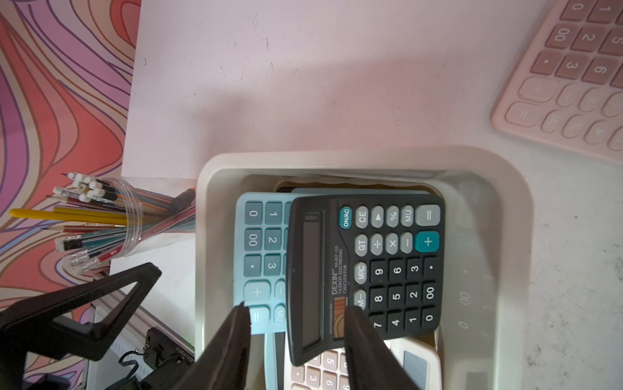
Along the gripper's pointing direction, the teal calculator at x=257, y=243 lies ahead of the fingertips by 0.08 m.
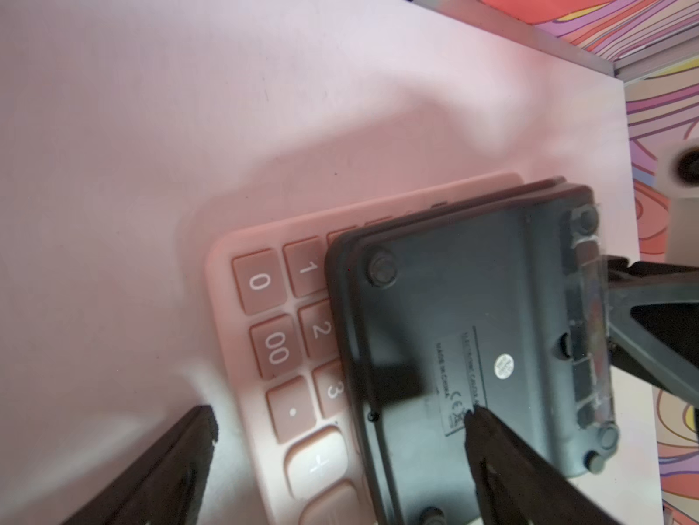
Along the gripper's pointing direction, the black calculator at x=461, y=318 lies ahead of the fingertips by 0.02 m.
